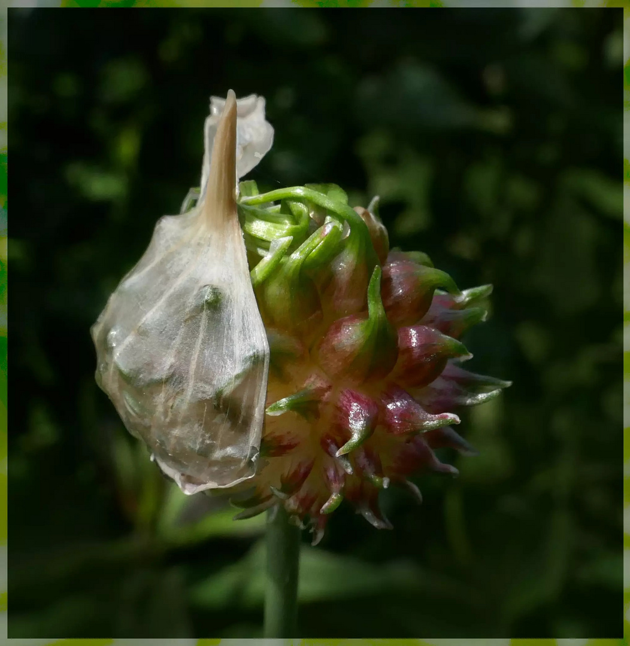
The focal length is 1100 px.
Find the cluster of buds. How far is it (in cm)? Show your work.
Pixel: (287, 341)
Opposite edges: (160, 222), (454, 471)
Size in the image = sqrt((454 - 160)**2 + (471 - 222)**2) = 385 px
Physical size ~ 2.7 cm
Depth = focal length * physical size / size in the image = 1100 * 2.7 / 385 = 7.7 cm
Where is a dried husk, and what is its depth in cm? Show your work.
Pixel: (191, 336)
Opposite edges: (185, 491), (230, 90)
Size in the image = sqrt((230 - 185)**2 + (491 - 90)**2) = 404 px
Physical size ~ 2.8 cm
Depth = focal length * physical size / size in the image = 1100 * 2.8 / 404 = 7.6 cm
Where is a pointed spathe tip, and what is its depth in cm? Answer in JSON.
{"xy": [223, 167], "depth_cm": 7.6}
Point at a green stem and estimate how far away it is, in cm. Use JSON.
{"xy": [282, 576], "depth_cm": 8.1}
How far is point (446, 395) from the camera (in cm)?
8.0
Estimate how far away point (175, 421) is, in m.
0.075
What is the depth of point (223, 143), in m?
0.076
